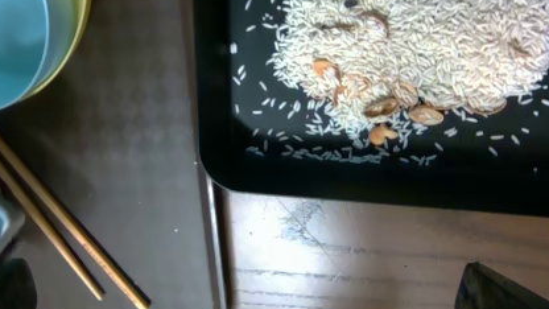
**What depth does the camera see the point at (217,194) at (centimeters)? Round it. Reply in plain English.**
The distance between the lens and the point at (217,194) is 30 centimeters.

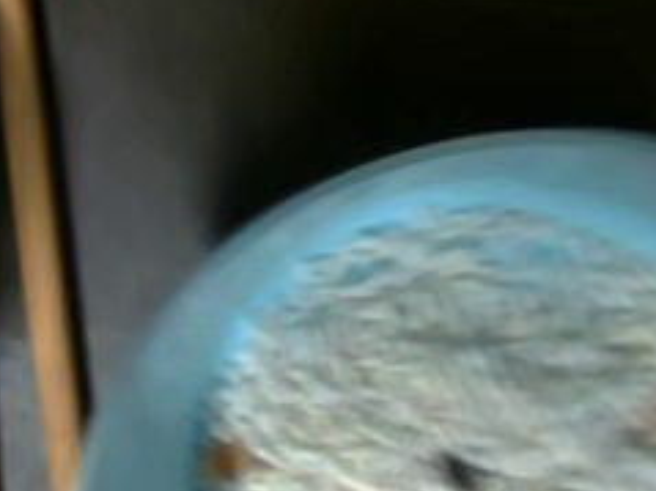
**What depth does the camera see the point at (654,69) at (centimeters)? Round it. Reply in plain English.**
The distance between the lens and the point at (654,69) is 16 centimeters.

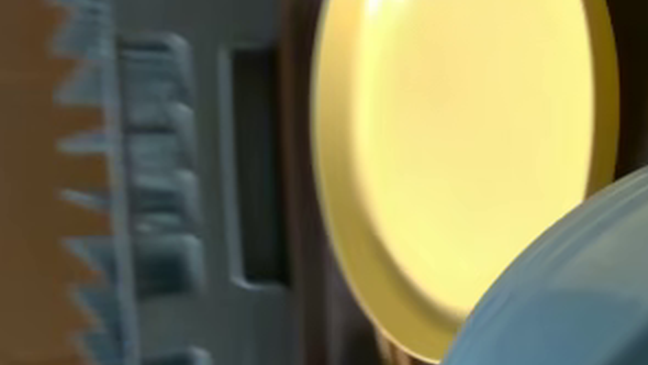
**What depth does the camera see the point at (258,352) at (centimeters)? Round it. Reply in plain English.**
The distance between the lens and the point at (258,352) is 45 centimeters.

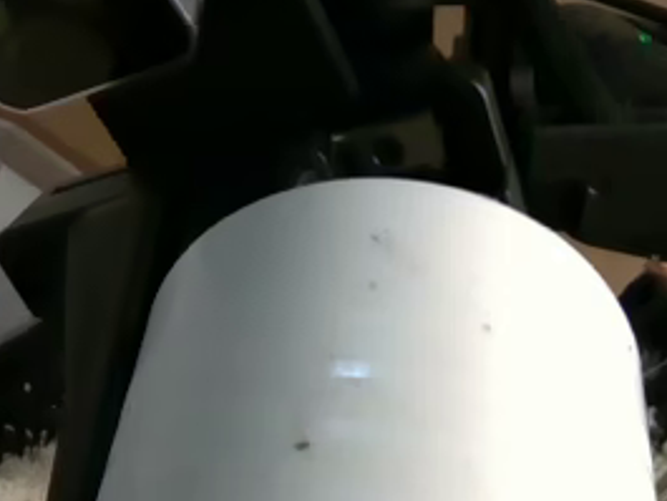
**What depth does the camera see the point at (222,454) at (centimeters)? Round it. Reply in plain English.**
The distance between the lens and the point at (222,454) is 8 centimeters.

